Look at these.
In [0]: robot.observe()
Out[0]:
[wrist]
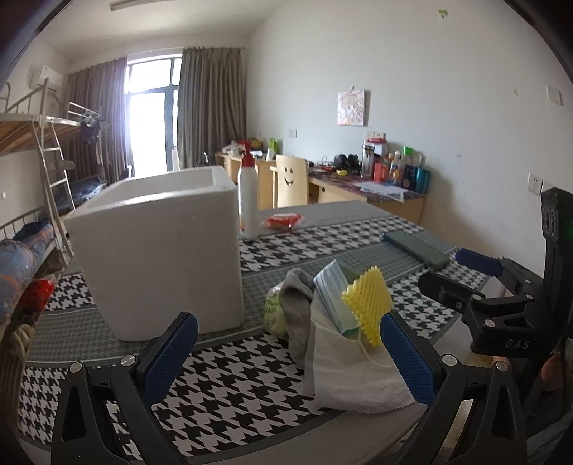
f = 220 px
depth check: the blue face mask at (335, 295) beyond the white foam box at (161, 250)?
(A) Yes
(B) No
(A)
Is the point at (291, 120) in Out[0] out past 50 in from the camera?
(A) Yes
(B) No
(A)
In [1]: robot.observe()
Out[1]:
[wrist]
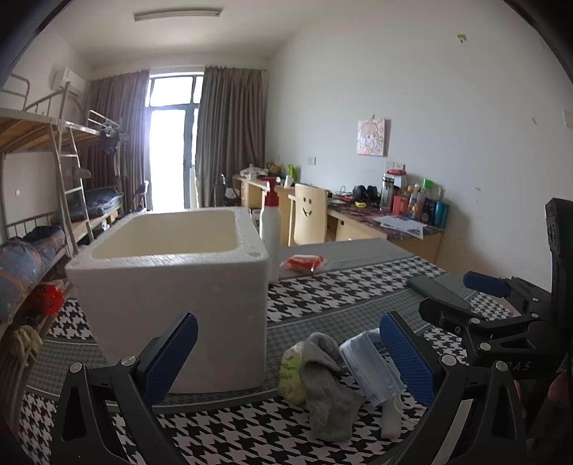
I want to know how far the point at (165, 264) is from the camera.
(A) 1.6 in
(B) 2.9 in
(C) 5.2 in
(C)
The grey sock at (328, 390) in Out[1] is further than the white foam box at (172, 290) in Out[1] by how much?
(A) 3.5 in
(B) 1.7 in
(B)
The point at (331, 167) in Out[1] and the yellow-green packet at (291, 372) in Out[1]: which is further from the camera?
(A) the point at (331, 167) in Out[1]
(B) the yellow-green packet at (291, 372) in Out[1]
(A)
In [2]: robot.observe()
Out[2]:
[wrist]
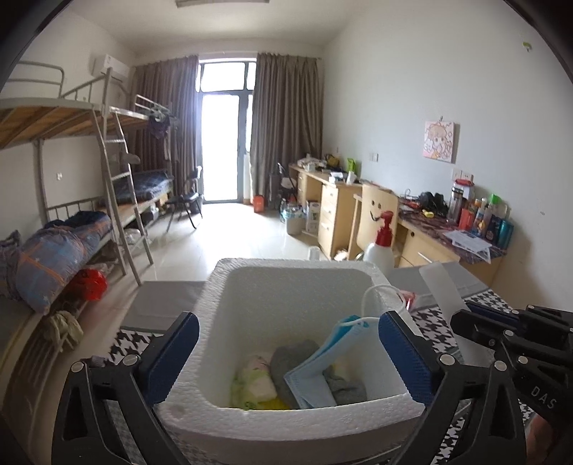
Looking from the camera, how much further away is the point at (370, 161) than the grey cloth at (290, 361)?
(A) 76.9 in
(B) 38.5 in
(A)
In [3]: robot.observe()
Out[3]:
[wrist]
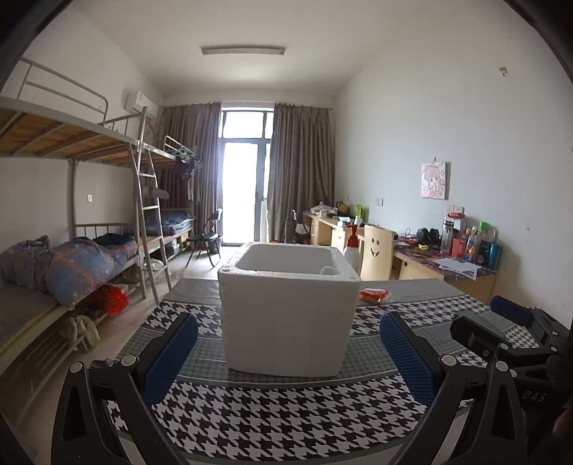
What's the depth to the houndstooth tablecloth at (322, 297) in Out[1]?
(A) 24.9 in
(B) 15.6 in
(B)
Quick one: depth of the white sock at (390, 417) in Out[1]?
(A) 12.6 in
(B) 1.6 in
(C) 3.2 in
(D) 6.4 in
(D)
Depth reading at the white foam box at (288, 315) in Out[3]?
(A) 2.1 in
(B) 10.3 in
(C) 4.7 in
(B)
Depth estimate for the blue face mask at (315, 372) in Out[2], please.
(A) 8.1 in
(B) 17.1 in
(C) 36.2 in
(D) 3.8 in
(A)
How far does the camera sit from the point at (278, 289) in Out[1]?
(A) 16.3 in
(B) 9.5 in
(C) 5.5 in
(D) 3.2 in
(A)
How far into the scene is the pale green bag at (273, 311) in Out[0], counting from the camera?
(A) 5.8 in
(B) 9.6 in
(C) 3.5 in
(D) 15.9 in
(B)
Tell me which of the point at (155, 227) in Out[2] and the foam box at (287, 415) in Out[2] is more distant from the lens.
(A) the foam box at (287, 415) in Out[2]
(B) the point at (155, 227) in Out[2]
(B)
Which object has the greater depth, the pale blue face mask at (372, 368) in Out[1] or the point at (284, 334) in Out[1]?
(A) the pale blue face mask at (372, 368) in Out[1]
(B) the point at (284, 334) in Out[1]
(B)
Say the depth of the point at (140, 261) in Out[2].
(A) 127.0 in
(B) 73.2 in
(B)
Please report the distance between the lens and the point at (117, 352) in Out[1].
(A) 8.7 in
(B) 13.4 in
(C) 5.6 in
(C)
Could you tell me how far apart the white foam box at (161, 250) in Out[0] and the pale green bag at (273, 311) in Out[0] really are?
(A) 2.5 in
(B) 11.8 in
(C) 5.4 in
(C)
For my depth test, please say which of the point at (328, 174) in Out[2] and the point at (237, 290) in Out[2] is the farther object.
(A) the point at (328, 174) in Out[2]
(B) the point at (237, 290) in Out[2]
(A)
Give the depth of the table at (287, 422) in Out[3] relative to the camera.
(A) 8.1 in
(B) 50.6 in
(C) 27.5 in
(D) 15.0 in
(A)
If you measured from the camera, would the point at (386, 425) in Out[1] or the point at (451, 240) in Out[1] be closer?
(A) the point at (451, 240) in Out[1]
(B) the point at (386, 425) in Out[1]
(B)
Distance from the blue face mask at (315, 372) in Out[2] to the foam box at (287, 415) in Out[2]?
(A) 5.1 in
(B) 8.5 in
(A)
